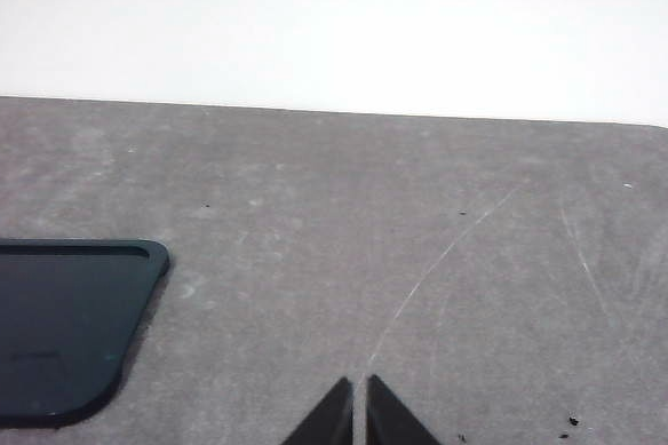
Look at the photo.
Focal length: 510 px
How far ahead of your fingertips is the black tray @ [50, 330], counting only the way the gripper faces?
around 162 mm
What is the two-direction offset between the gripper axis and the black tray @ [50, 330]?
left: 177 mm and down: 68 mm
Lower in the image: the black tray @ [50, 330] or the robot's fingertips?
the robot's fingertips
